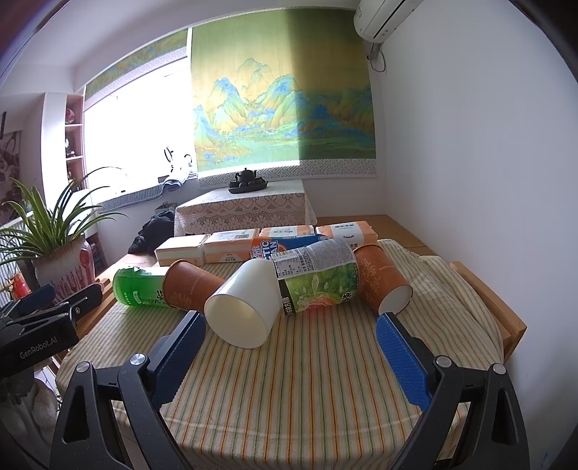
Q: How far into the scene is point (x=152, y=218), counting from the camera (mm)? A rough figure will do.
A: about 1318 millimetres
Q: Which is at less depth: point (x=375, y=407) or point (x=444, y=102)?
A: point (x=375, y=407)
Q: camera to point (x=153, y=145) distance pls
In mm, please. A rough figure will do.
A: about 1902 millimetres
Q: How far into the scene is point (x=452, y=354), counting from the camera (mm)? A rough figure will do.
A: about 173 millimetres
Q: How far is point (x=287, y=439) from where the picture was taken (mm)? A rough figure will do.
A: about 131 millimetres
Q: From this vantage point, how far off is point (x=175, y=242) (mm)? A rough figure will do.
A: about 452 millimetres
